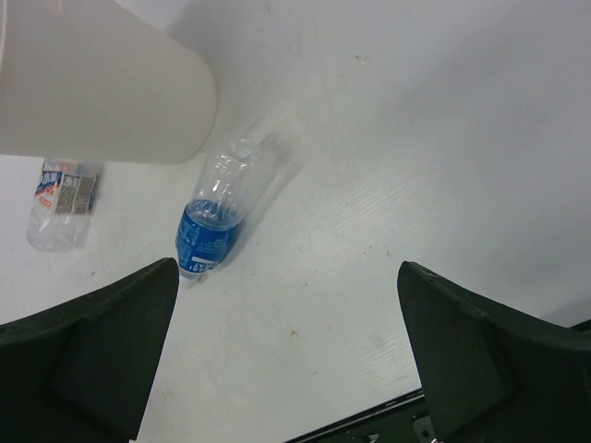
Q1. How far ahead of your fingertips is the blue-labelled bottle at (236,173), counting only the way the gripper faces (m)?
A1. 0.246

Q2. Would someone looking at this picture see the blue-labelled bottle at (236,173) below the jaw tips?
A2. no

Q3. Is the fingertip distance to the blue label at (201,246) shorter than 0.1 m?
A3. no

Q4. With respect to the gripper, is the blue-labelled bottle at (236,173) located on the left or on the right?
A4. left

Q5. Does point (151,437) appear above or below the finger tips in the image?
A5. below

